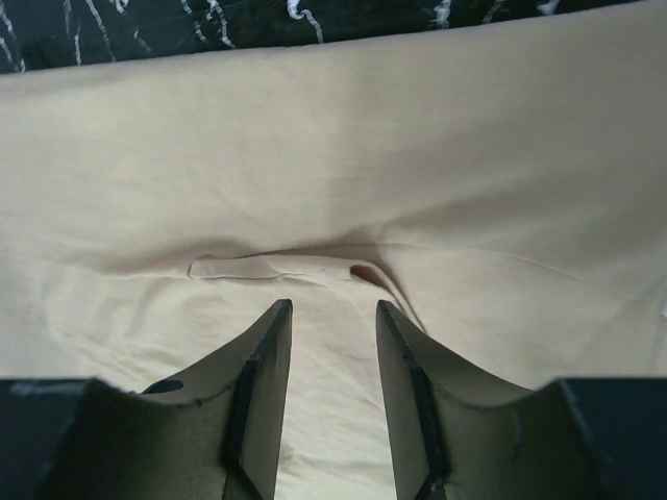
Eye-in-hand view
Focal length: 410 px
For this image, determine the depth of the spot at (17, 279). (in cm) The spot at (17, 279) sits about 34.6 cm away.
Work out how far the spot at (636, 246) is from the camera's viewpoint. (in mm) Maybe 153 mm.
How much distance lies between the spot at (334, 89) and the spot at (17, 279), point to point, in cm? roughly 33.9 cm
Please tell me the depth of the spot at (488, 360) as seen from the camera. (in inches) The depth is 7.8 in.
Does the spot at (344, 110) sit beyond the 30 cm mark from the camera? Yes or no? no
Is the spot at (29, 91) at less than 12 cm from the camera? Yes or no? no
